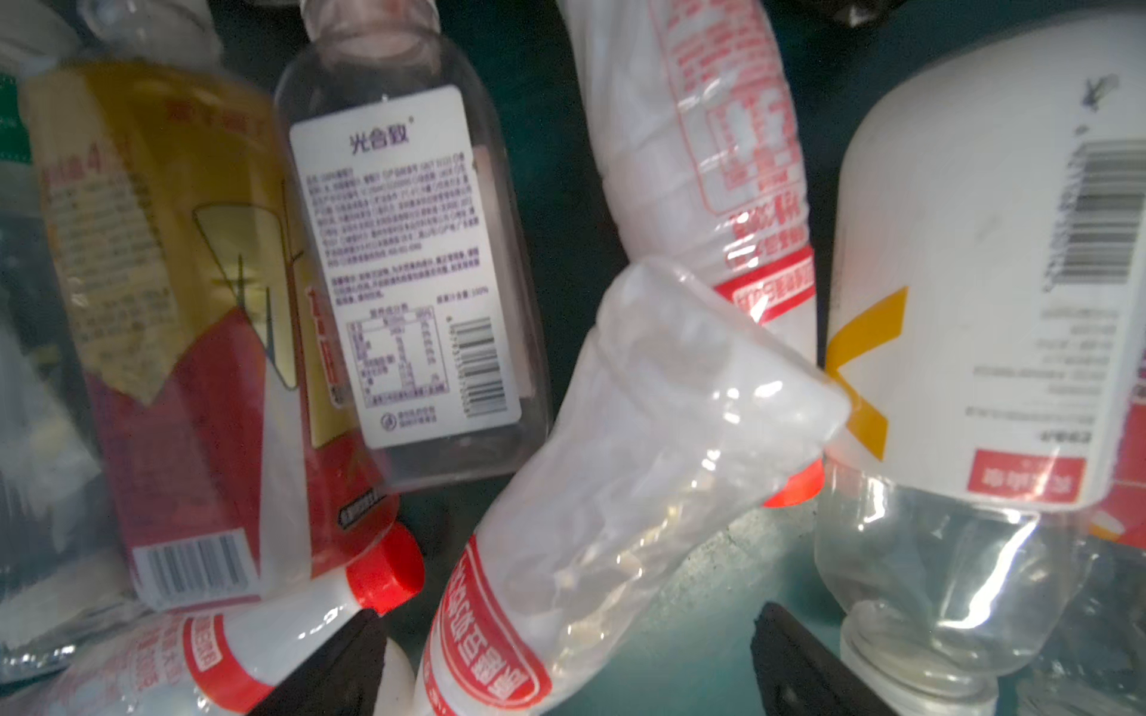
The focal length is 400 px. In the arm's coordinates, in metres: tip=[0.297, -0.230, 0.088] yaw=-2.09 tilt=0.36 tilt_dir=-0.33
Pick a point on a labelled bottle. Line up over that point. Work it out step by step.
Labelled bottle: pixel (388, 115)
Going straight down, the gripper lands at: (564, 598)
Gap right in the image ≈ -0.051 m
Gap up in the image ≈ 0.120 m
Image right, in the arm's axes = (cos(yaw), sin(yaw)) = (cos(-2.09), sin(-2.09)) = (-0.496, -0.868)
Image up, in the arm's axes = (-sin(yaw), cos(yaw)) = (0.868, -0.496)
Move = gap right × image right + gap up × image up = -0.051 × (-0.496, -0.868) + 0.120 × (0.868, -0.496) = (0.129, -0.015) m
New position = tip + move = (0.297, -0.230) + (0.129, -0.015) = (0.426, -0.245) m
Length of the move = √(0.129² + (-0.015)²) = 0.130 m
Already lined up (within 0.02 m)? 0.130 ≥ 0.02, so no
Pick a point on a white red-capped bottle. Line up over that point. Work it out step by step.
White red-capped bottle: pixel (181, 664)
Going straight down, the gripper lands at: (564, 598)
Gap right in the image ≈ -0.139 m
Gap up in the image ≈ -0.046 m
Image right, in the arm's axes = (cos(yaw), sin(yaw)) = (cos(-2.09), sin(-2.09)) = (-0.496, -0.868)
Image up, in the arm's axes = (-sin(yaw), cos(yaw)) = (0.868, -0.496)
Move = gap right × image right + gap up × image up = -0.139 × (-0.496, -0.868) + (-0.046) × (0.868, -0.496) = (0.029, 0.143) m
New position = tip + move = (0.297, -0.230) + (0.029, 0.143) = (0.326, -0.087) m
Length of the move = √(0.029² + 0.143²) = 0.146 m
Already lined up (within 0.02 m)? 0.146 ≥ 0.02, so no
